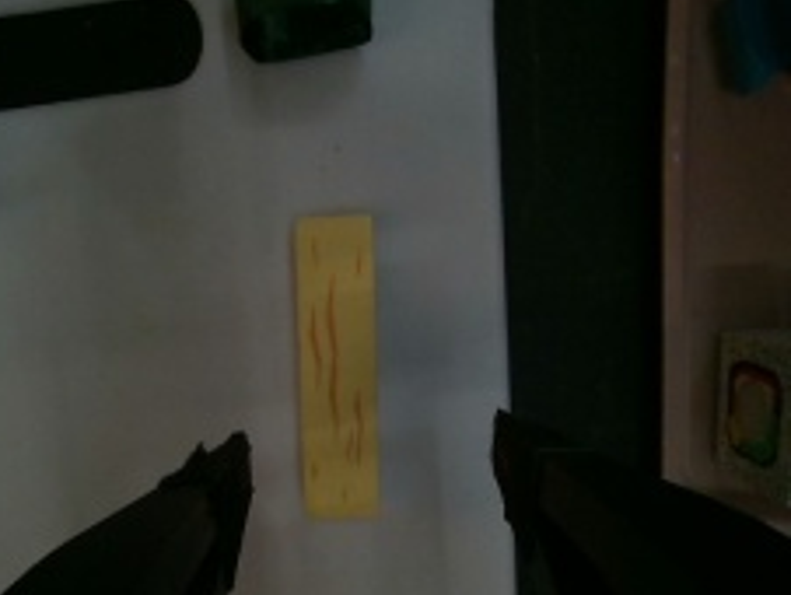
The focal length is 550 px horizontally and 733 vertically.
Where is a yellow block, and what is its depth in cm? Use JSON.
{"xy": [337, 372], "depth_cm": 20.0}
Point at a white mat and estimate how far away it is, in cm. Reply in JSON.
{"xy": [106, 323], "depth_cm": 20.1}
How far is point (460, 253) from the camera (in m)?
0.20
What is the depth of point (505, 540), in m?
0.21
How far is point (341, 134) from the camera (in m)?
0.20
